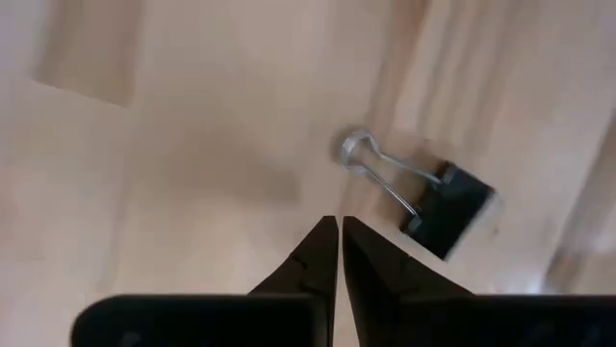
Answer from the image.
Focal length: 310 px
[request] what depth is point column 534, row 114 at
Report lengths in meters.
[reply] ~0.116 m.
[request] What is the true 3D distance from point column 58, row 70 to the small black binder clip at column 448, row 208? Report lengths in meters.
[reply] ~0.141 m.
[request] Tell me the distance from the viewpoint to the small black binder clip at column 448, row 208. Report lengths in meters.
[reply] ~0.116 m.
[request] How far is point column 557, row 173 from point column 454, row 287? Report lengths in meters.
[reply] ~0.094 m.
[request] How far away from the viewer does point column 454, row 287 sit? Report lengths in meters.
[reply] ~0.060 m.
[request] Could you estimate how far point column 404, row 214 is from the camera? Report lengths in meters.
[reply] ~0.119 m.
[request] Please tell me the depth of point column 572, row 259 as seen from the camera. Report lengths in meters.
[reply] ~0.129 m.
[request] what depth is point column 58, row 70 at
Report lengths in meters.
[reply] ~0.100 m.
